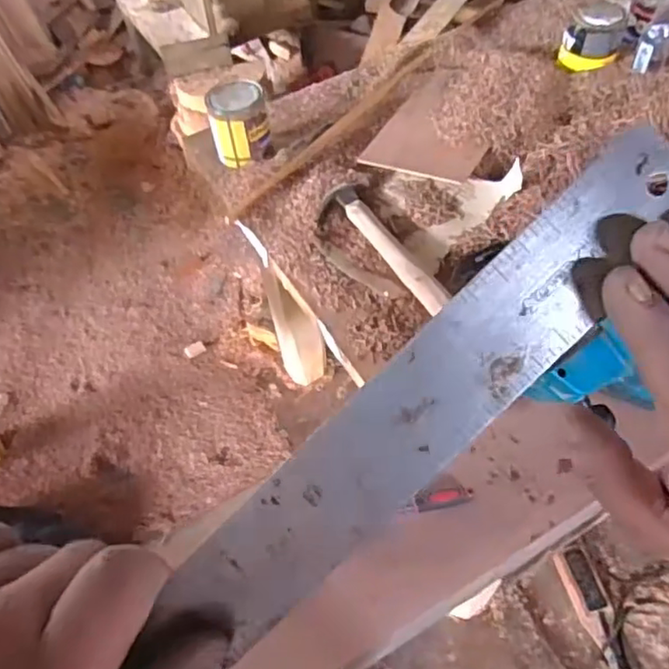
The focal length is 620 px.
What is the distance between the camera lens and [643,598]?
1.409m

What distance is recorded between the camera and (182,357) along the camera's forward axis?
1.807 m

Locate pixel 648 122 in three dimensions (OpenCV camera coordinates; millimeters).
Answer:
(536, -362, 1068)

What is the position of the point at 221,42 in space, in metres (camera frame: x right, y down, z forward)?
(-0.388, -0.998, 2.129)

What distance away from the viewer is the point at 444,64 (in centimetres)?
127.8

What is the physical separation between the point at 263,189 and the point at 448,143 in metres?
0.338

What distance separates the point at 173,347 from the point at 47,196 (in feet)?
2.927

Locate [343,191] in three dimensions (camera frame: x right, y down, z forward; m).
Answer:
(0.014, -0.240, 1.046)

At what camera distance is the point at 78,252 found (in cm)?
211.7

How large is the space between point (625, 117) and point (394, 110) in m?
0.413

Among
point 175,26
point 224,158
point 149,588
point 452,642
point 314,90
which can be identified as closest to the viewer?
point 149,588

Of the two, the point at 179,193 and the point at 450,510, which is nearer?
the point at 450,510

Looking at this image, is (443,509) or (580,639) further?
(580,639)

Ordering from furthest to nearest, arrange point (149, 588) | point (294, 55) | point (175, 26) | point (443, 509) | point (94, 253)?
point (294, 55), point (175, 26), point (94, 253), point (443, 509), point (149, 588)

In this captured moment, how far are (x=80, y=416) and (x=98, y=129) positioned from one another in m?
1.314

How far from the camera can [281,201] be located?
107.4 centimetres

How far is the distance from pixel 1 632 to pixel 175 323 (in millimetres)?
1756

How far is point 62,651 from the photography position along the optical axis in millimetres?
191

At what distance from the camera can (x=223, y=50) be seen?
83.26 inches

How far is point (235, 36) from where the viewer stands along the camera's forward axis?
217.2 cm

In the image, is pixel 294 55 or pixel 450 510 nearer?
pixel 450 510

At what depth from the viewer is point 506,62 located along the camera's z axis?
122.2cm

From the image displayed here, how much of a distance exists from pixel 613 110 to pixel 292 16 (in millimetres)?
1496
